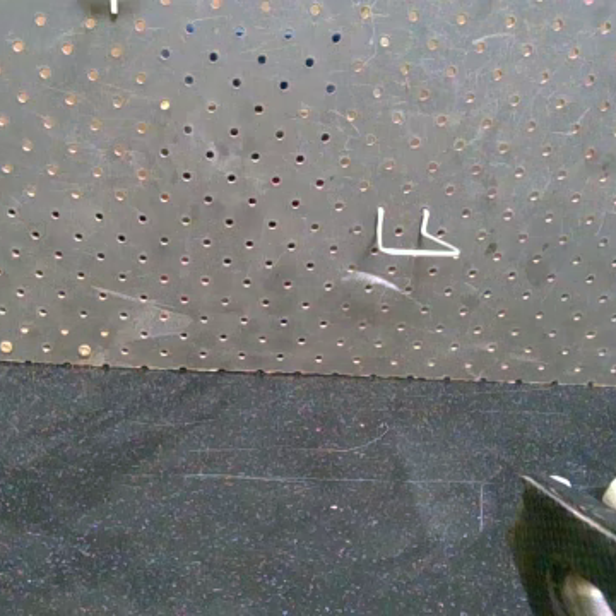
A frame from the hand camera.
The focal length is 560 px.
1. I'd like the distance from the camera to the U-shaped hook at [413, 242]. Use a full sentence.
By my estimate, the U-shaped hook at [413, 242] is 34.2cm from the camera.
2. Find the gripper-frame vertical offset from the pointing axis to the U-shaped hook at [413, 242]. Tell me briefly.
Shift 4.1cm down.
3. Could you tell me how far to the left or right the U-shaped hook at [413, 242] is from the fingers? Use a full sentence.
The left-right offset of the U-shaped hook at [413, 242] with respect to the end effector is 9.6cm to the right.
